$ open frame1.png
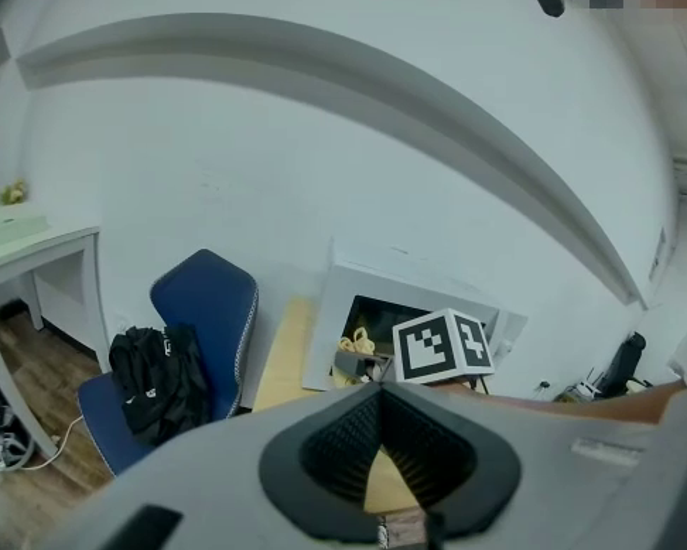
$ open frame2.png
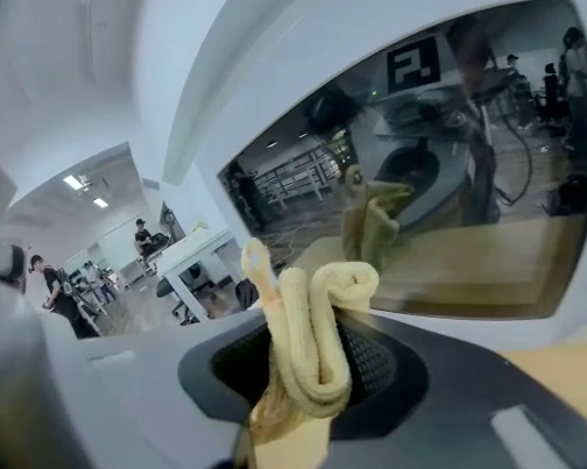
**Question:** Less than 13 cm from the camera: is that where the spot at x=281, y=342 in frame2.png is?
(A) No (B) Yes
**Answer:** (B) Yes

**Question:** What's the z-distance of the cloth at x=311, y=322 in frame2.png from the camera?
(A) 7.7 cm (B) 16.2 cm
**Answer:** (A) 7.7 cm

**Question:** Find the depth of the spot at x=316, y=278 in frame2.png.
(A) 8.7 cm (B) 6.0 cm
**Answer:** (A) 8.7 cm

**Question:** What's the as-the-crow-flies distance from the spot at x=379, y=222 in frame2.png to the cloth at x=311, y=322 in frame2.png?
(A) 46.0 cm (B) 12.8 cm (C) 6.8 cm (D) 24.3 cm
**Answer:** (C) 6.8 cm

